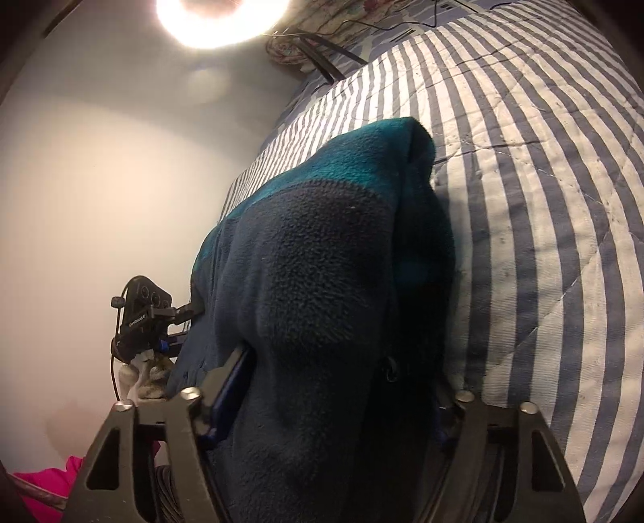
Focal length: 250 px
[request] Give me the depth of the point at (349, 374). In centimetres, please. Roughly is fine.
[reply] 7 cm.
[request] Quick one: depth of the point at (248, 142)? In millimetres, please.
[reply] 712 mm.
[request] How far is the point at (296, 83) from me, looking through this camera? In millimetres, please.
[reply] 829 mm.
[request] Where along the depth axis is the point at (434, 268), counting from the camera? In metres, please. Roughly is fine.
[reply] 0.10 m.
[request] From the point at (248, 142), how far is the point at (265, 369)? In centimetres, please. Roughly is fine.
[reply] 83 cm.
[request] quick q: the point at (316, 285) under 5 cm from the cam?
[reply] No.
